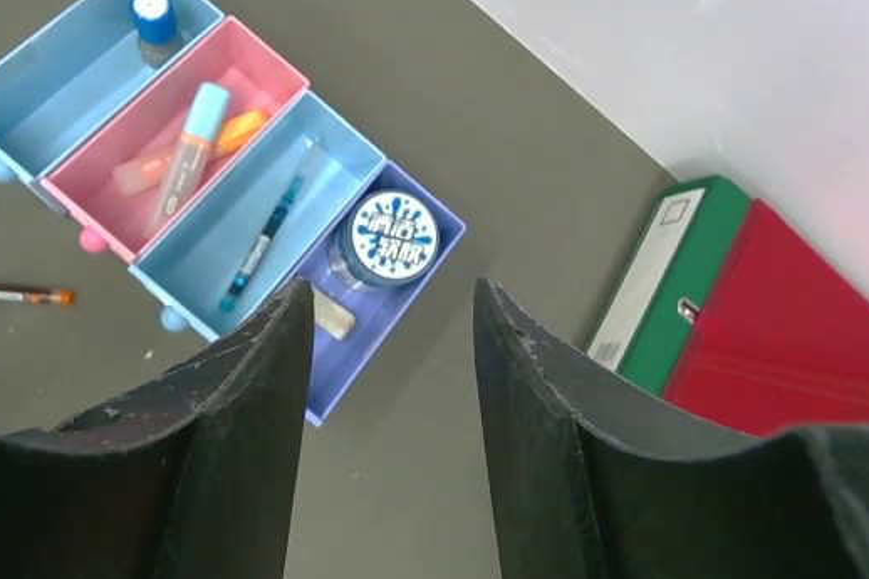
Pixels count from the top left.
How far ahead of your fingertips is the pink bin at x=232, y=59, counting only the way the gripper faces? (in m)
0.328 metres
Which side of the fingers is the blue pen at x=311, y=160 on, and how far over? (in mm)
72 millimetres left
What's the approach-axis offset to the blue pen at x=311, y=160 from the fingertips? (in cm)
27.6 centimetres
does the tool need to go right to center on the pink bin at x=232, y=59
no
